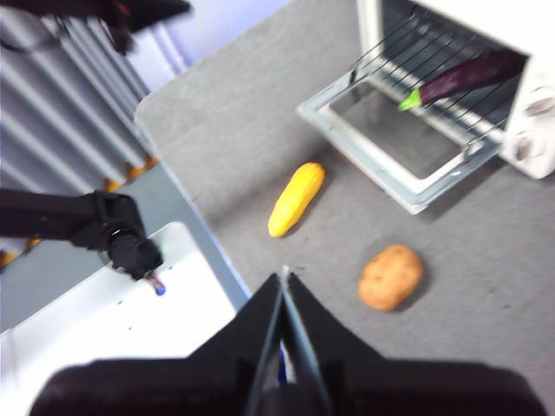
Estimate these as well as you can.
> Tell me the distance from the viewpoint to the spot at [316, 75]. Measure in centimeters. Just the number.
77.0
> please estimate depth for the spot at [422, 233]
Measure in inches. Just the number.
22.0
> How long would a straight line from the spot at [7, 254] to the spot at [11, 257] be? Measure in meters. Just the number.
0.024
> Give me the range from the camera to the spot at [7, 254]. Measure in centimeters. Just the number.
168.2
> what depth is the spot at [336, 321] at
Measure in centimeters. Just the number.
9.6
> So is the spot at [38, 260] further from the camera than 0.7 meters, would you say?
yes
